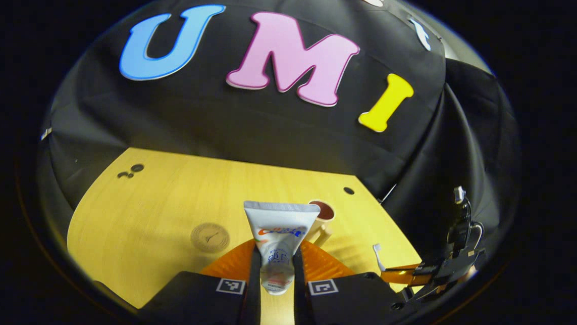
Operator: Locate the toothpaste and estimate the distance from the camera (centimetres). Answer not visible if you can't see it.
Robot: <280, 234>, 10.1 centimeters
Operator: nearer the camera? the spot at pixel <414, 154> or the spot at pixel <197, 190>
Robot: The spot at pixel <197, 190>, by the look of it.
